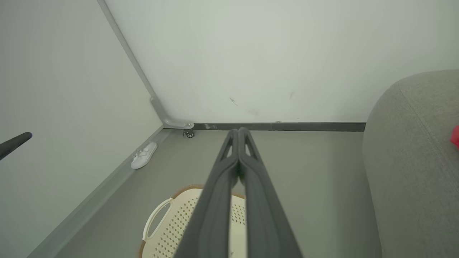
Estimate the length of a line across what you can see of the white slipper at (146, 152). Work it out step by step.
Real size ≈ 16.8 cm
Edges: (132, 168), (156, 143)
Size in the image = sqrt((156 - 132)^2 + (168 - 143)^2) = 35 px
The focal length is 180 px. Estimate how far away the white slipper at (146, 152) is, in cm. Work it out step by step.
Distance = focal length * real size / size in the image = 180 * 16.8 / 35 = 86.4 cm
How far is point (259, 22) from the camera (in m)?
0.552
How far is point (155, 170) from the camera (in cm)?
81.9
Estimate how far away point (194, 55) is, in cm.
70.6
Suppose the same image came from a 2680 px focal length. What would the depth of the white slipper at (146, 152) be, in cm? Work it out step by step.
Distance = focal length * real size / size in the image = 2680 * 16.8 / 35 = 1286.4 cm
